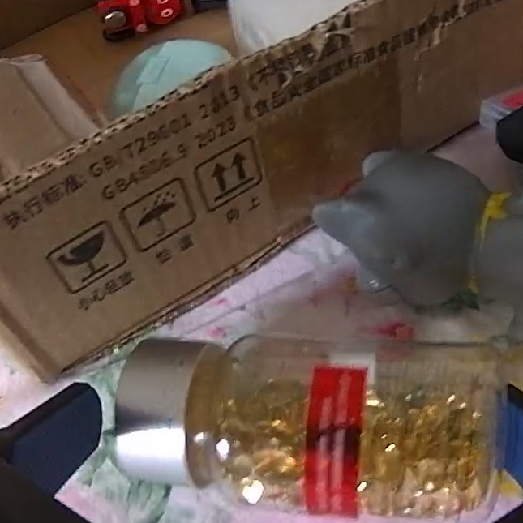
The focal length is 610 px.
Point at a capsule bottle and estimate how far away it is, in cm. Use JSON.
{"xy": [333, 433], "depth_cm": 12.2}
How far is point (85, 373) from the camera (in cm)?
18.8
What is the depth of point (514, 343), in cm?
17.8
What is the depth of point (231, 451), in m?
0.13
